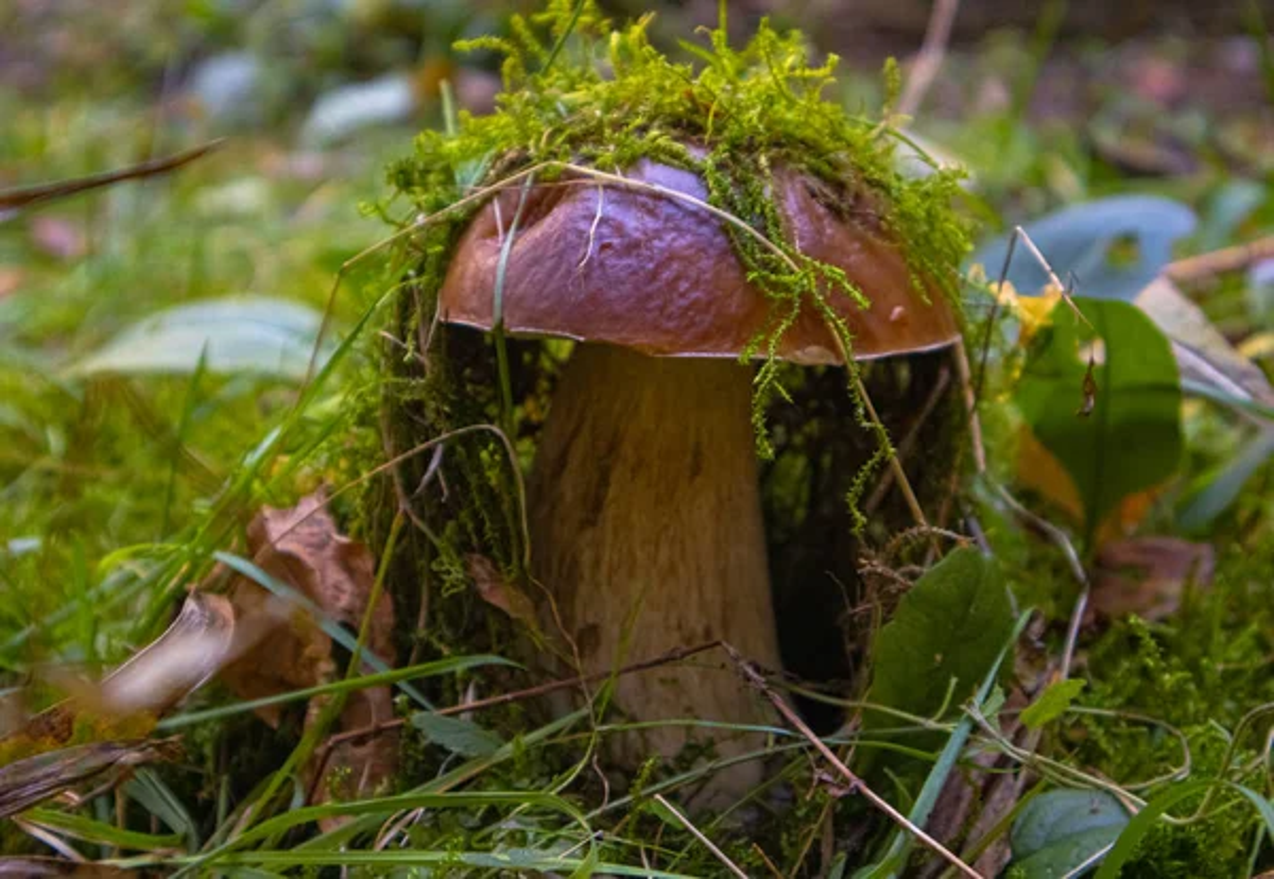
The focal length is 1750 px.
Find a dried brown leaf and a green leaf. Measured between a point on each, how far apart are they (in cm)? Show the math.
Dried brown leaf: at (304, 640), depth ≈ 34.0 cm
Green leaf: at (213, 338), depth ≈ 47.7 cm
Difference across the image ≈ 8.4 cm
Depth difference = 47.7 - 34.0 = 13.7 cm
Total distance = sqrt(difference across the image^2 + depth difference^2) = sqrt(8.4^2 + 13.7^2) = 16.1 cm
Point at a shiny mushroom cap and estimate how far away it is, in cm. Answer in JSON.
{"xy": [682, 272], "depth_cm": 30.0}
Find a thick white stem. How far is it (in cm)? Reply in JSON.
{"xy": [657, 540], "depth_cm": 34.7}
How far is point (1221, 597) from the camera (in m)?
0.40
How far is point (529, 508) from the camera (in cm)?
35.6
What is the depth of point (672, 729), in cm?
34.7
